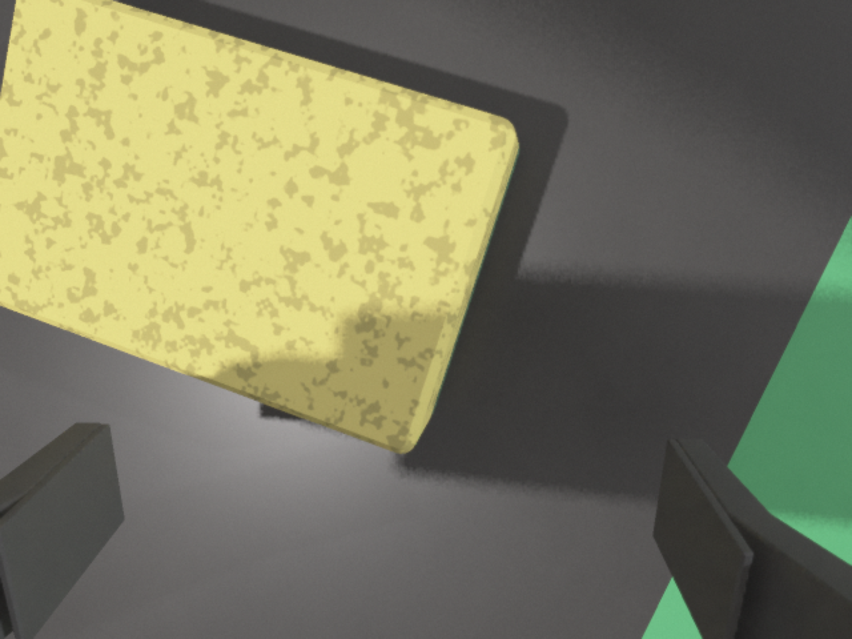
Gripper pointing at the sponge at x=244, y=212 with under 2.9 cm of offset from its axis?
no
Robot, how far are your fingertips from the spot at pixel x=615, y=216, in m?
Looks like 0.080 m.
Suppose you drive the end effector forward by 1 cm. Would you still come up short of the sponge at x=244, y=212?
yes
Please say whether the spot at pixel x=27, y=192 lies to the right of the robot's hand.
no
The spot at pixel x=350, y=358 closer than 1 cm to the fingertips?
no
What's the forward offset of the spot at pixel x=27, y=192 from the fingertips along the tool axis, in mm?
It's 33 mm.
